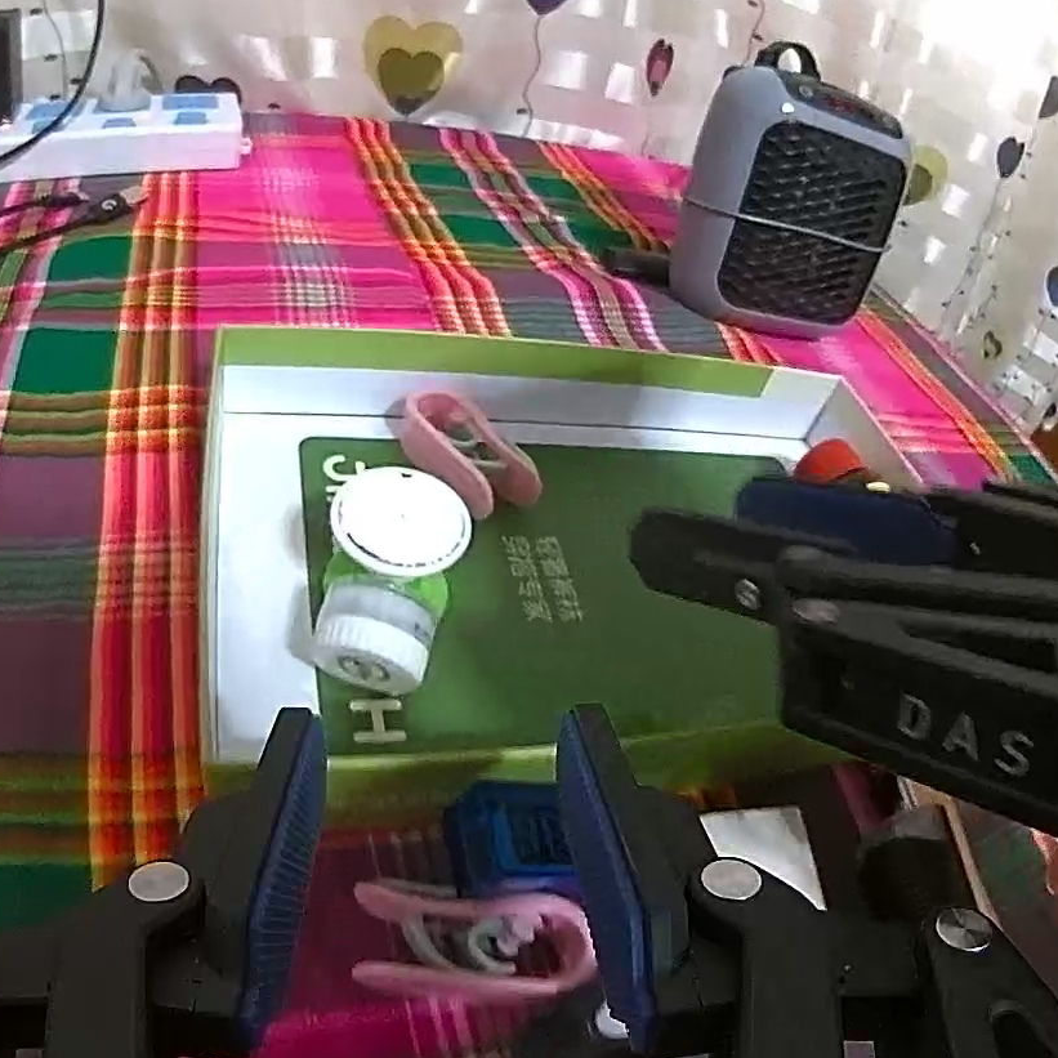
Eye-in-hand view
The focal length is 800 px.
Can you tell whether the round white lid at pixel (x=396, y=523) is broader than 0.054 metres? True or false?
False
Which one is more in the foreground, the pink clip at pixel (x=446, y=436) or the round white lid at pixel (x=396, y=523)?
The round white lid
